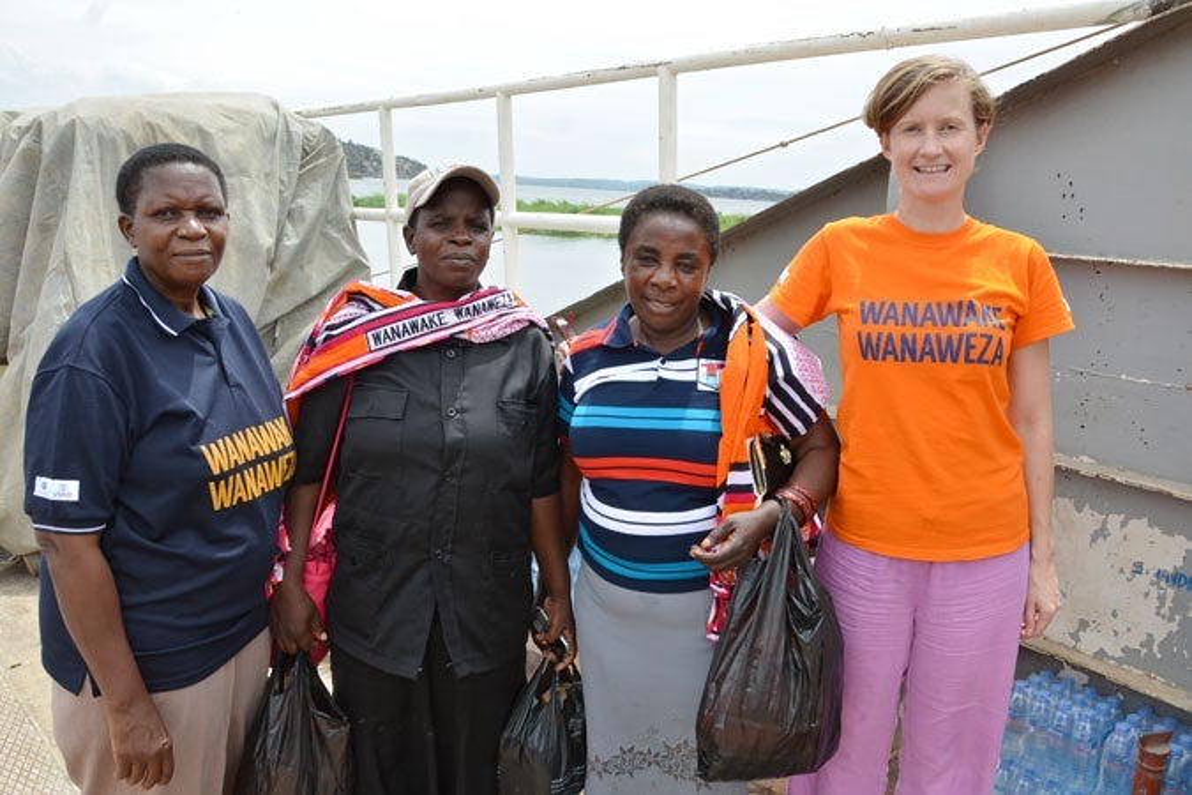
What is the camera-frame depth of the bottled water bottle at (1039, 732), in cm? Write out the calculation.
Edges: (1050, 685), (1038, 769)
Physical size across the view ≈ 26.5 cm
Apparent size = √((1050 − 1038)² + (769 − 685)²) = 85 px
Focal length ≈ 900 px
Depth = focal length × physical size / apparent size = 900 × 26.5 / 85 = 280.6 cm
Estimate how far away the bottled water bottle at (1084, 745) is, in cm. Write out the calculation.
Edges: (1090, 707), (1083, 794)
Physical size across the view ≈ 25.8 cm
Apparent size = √((1090 − 1083)² + (794 − 707)²) = 87 px
Depth = focal length × physical size / apparent size = 900 × 25.8 / 87 = 266.9 cm
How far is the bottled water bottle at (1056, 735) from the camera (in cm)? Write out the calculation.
Edges: (1061, 698), (1055, 782)
Physical size across the view ≈ 25.9 cm
Apparent size = √((1061 − 1055)² + (782 − 698)²) = 84 px
Depth = focal length × physical size / apparent size = 900 × 25.9 / 84 = 277.5 cm
